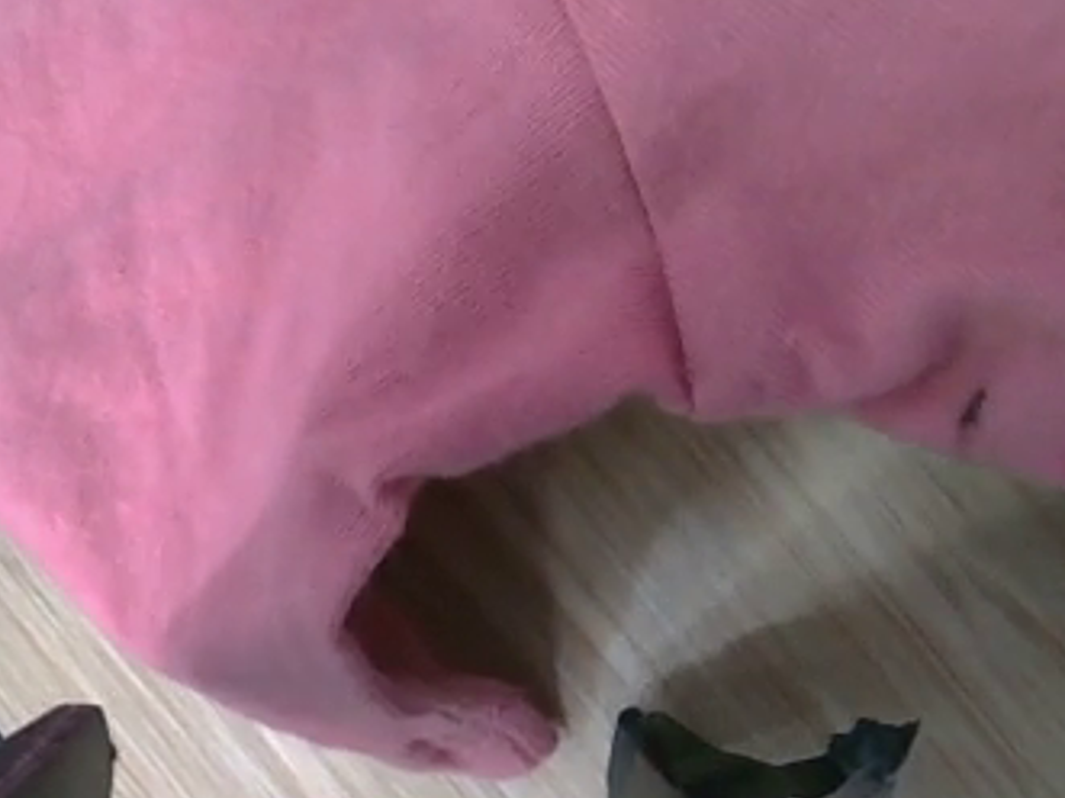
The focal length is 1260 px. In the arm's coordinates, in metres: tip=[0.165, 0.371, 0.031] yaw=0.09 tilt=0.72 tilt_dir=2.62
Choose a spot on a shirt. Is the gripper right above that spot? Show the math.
Shirt: pixel (423, 703)
Going straight down, the gripper lands at: (450, 665)
Gap right in the image ≈ 0.011 m, after correcting for the viewing angle (in raw pixels, the point is left of the landing spot)
Gap up in the image ≈ 0.011 m, after correcting for the viewing angle (in raw pixels, the point is below the landing spot)
Image right, in the arm's axes = (cos(yaw), sin(yaw)) = (cos(0.09), sin(0.09)) = (0.996, 0.090)
Image up, in the arm's axes = (-sin(yaw), cos(yaw)) = (-0.090, 0.996)
Move = gap right · image right + gap up · image up = 0.011 · (0.996, 0.090) + 0.011 · (-0.090, 0.996) = (0.010, 0.012) m
Target = tip + move = (0.165, 0.371) + (0.010, 0.012) = (0.175, 0.383) m
Distance to move = √(0.010² + 0.012²) = 0.016 m
Lined up (within 0.02 m)? 0.016 < 0.02, so yes
